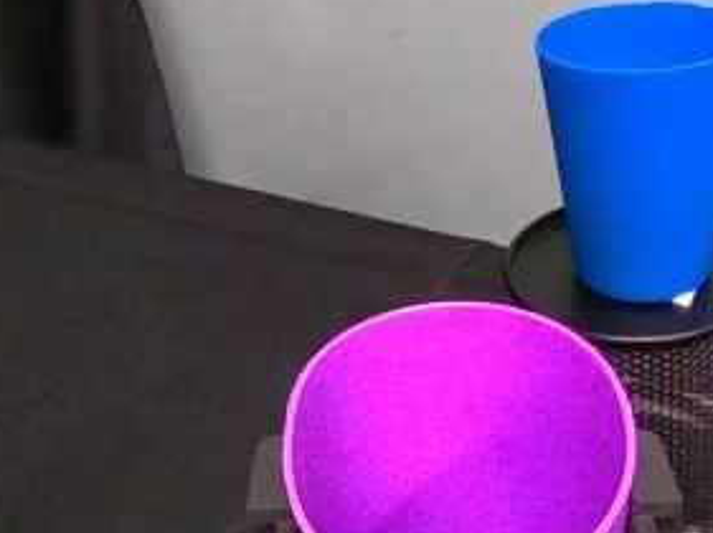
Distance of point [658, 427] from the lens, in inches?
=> Approximately 12.7 inches
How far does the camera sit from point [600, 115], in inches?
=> Approximately 11.0 inches
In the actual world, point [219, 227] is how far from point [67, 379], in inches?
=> Approximately 5.5 inches
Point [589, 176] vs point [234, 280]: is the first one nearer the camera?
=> Yes
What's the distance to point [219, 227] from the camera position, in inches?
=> Approximately 23.1 inches
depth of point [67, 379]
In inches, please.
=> Approximately 19.1 inches
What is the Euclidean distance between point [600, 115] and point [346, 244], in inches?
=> Approximately 11.3 inches
